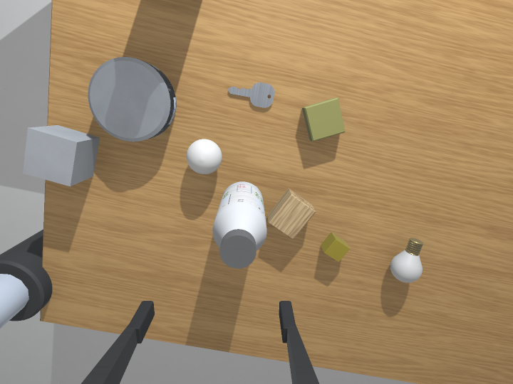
**Question:** offset fingertips→the cube at (60, 154), gripper frame, all three axes
A. right by 17.8 cm, then up by 5.7 cm, then forward by 17.3 cm
B. left by 17.8 cm, then up by 5.7 cm, then forward by 17.3 cm
C. left by 17.8 cm, then down by 5.7 cm, then forward by 17.3 cm
D. right by 17.8 cm, then down by 5.7 cm, then forward by 17.3 cm
**Answer:** B. left by 17.8 cm, then up by 5.7 cm, then forward by 17.3 cm

**Question:** offset fingertips→the key, gripper frame, all three axes
A. right by 2.5 cm, then up by 11.8 cm, then forward by 22.0 cm
B. left by 2.5 cm, then up by 11.8 cm, then forward by 22.0 cm
C. left by 2.5 cm, then down by 11.8 cm, then forward by 22.0 cm
D. right by 2.5 cm, then down by 11.8 cm, then forward by 22.0 cm
**Answer:** A. right by 2.5 cm, then up by 11.8 cm, then forward by 22.0 cm

**Question:** offset fingertips→the ball, gripper frame, all three axes
A. left by 3.2 cm, then up by 5.3 cm, then forward by 18.3 cm
B. left by 3.2 cm, then down by 5.3 cm, then forward by 18.3 cm
C. right by 3.2 cm, then up by 5.3 cm, then forward by 18.3 cm
D. right by 3.2 cm, then down by 5.3 cm, then forward by 18.3 cm
**Answer:** A. left by 3.2 cm, then up by 5.3 cm, then forward by 18.3 cm

**Question:** offset fingertips→the bottle, gripper frame, all three axes
[centimetres]
**Answer:** right by 0.9 cm, then up by 0.6 cm, then forward by 10.5 cm

**Question:** offset fingertips→the can, gripper frame, all three axes
A. left by 10.5 cm, then down by 11.2 cm, then forward by 18.7 cm
B. right by 10.5 cm, then up by 11.2 cm, then forward by 18.7 cm
C. left by 10.5 cm, then up by 11.2 cm, then forward by 18.7 cm
D. right by 10.5 cm, then down by 11.2 cm, then forward by 18.7 cm
**Answer:** C. left by 10.5 cm, then up by 11.2 cm, then forward by 18.7 cm

**Question:** What is the vertical displacement of the block at (323, 119) from the gripper axis in the end effector's frame?
A. down by 9.1 cm
B. up by 9.1 cm
**Answer:** B. up by 9.1 cm

